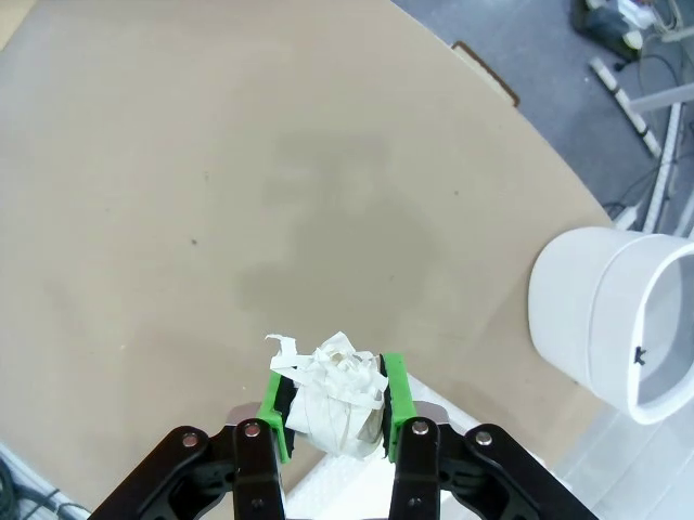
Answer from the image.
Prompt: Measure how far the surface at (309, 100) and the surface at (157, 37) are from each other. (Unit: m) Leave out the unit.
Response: 0.142

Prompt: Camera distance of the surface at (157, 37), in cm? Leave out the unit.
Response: 25.5

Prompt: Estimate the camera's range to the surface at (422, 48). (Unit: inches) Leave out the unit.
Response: 11.2

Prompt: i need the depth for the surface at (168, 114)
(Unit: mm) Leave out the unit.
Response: 269

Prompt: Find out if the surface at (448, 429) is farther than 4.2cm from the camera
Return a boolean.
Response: True

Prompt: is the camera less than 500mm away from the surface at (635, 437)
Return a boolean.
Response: False

